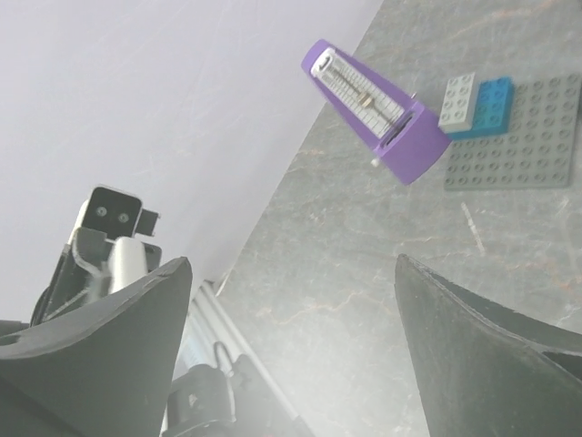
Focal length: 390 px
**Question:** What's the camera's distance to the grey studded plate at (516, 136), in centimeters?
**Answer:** 42.5

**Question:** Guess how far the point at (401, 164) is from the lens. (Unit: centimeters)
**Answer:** 49.2

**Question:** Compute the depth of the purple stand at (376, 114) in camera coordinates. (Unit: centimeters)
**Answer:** 46.0

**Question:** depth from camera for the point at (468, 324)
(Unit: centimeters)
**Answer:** 8.5

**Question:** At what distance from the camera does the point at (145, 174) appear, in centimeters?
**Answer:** 65.7

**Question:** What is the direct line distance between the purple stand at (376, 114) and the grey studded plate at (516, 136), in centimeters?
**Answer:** 15.5

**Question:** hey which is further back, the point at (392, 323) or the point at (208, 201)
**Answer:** point at (208, 201)

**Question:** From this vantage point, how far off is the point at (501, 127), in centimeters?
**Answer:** 42.9

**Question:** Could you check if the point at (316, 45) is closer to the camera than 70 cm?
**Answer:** Yes

